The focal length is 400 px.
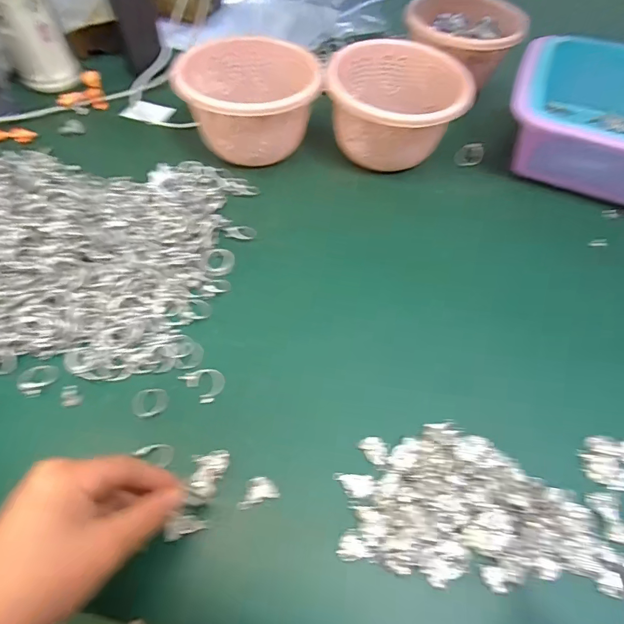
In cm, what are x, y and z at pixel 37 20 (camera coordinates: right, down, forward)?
(-32.5, -34.4, 47.5)

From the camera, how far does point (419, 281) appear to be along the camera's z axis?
44.8cm

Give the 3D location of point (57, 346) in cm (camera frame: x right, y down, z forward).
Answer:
(-19.8, 2.7, 31.1)

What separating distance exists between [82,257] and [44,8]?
0.355m

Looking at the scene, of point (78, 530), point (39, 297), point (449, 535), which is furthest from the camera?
point (39, 297)

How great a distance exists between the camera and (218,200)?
0.413m

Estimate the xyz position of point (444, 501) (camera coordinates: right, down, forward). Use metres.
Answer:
(0.085, 0.121, 0.256)

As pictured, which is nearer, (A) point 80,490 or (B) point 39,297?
(A) point 80,490

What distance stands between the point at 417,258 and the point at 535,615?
31.6 cm

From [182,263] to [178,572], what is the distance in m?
0.259

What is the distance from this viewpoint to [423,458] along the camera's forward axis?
27.5 centimetres

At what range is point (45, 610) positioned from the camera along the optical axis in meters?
0.165

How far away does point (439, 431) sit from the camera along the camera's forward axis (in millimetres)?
291

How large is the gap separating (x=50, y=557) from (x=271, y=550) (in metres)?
0.234

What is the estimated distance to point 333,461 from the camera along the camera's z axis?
401mm

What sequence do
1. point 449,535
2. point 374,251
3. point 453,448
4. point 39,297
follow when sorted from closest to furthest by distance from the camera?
point 449,535 < point 453,448 < point 39,297 < point 374,251

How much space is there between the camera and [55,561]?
0.170 metres

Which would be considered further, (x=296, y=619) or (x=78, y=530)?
(x=296, y=619)

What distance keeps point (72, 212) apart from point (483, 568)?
0.434 m

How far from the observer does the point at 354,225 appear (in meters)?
0.430

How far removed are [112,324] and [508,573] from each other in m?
0.321

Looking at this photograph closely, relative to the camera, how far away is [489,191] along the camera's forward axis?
0.463 m

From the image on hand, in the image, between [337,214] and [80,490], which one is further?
[337,214]
